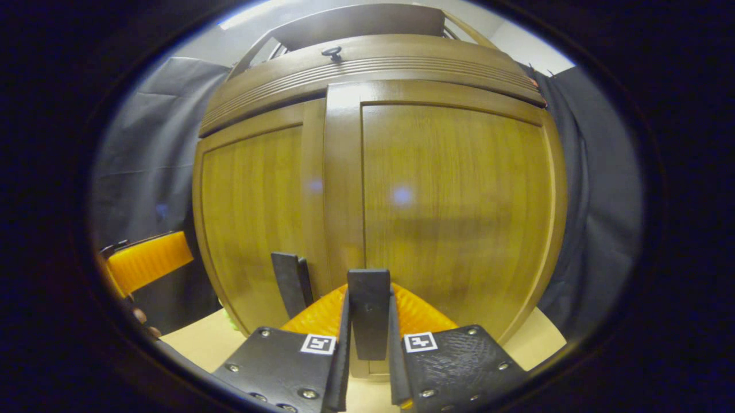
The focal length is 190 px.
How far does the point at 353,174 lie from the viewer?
0.462 ft

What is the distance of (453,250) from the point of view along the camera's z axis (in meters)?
0.14

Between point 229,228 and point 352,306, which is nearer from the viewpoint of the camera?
point 352,306

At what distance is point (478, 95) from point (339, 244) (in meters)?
0.20

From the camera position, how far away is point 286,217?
163 millimetres

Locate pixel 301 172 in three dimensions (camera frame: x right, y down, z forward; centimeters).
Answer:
(-5.9, -3.8, 14.9)

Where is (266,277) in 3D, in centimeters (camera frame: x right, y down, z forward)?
(-12.2, 9.0, 18.0)

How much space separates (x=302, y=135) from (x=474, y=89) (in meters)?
0.17

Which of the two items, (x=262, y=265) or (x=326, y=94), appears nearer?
(x=326, y=94)

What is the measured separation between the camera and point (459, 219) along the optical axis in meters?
0.14

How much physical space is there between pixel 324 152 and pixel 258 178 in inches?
3.25

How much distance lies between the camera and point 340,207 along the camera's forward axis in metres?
0.14

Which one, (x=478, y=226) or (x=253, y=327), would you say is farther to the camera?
(x=253, y=327)

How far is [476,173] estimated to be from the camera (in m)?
0.13

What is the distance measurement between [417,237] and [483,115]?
0.463 feet

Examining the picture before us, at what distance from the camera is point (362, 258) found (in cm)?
15.0

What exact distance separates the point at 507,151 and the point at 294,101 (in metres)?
0.21

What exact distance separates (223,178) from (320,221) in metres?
0.15

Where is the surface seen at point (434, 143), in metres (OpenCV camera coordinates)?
(0.053, -0.062, 0.131)

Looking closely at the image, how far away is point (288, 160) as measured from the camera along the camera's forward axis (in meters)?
0.15

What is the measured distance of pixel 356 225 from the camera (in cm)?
14.6
